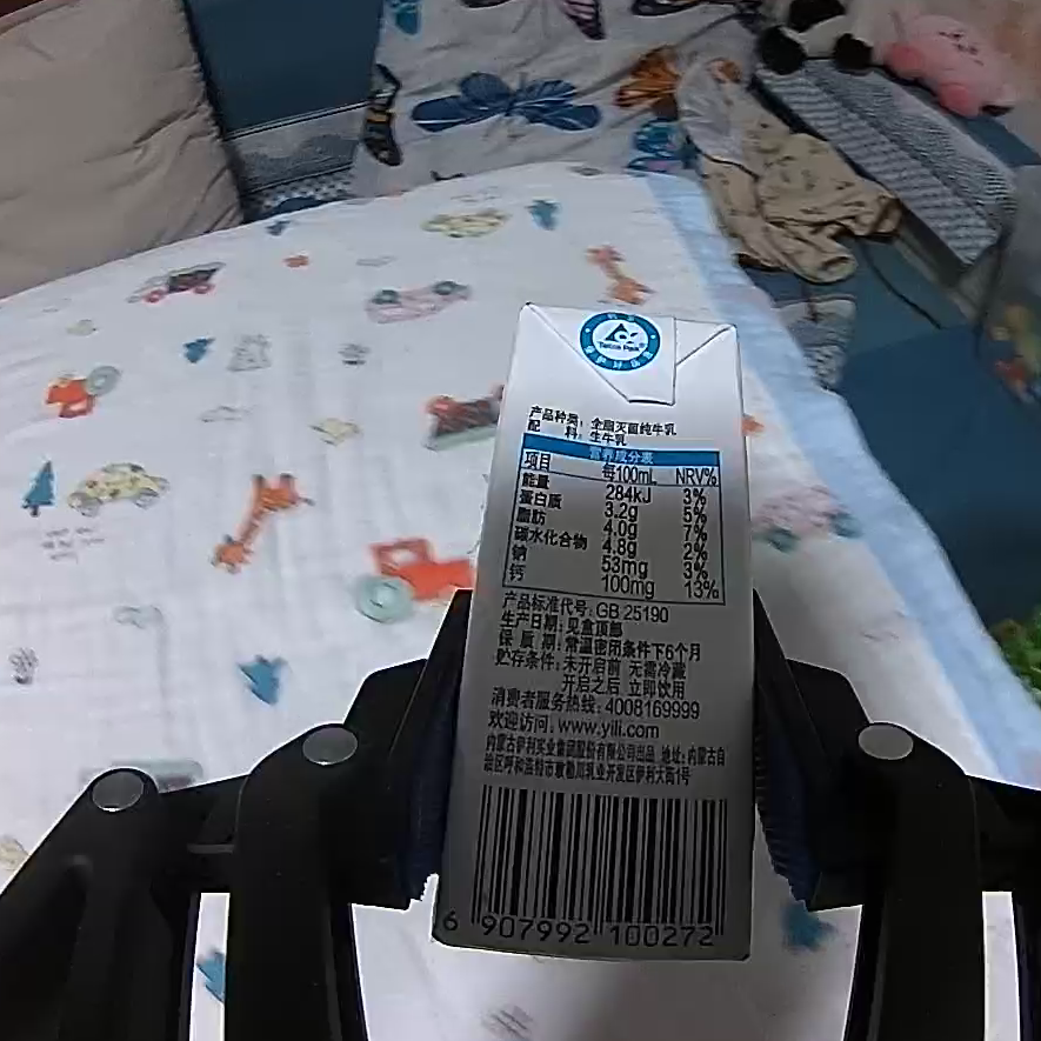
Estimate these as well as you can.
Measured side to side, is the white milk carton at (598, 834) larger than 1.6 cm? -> Yes
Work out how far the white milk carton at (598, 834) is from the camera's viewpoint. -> 7.7 cm
